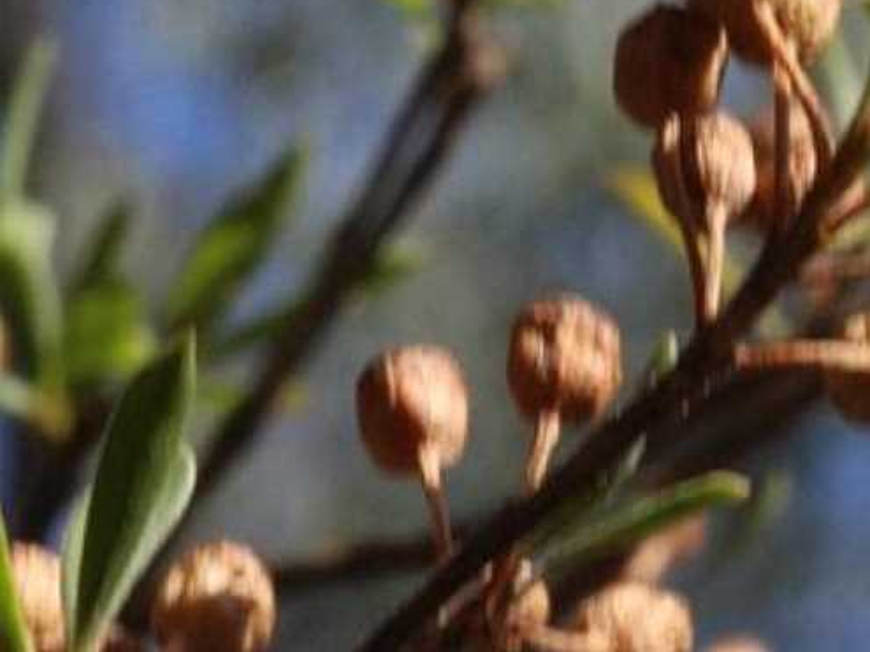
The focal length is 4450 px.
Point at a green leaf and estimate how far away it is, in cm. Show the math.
Location: (644, 519)
Opposite edges: (540, 561), (746, 478)
Span in pixels = sqrt((746 - 540)**2 + (561 - 478)**2) = 222 px
Physical span ~ 1.0 cm
Depth = focal length * physical span / span in pixels = 4450 * 1.0 / 222 = 20.0 cm
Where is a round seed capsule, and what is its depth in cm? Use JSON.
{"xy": [413, 410], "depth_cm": 21.1}
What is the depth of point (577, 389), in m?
0.209
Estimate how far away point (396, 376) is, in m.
0.211
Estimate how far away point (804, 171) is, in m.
0.204
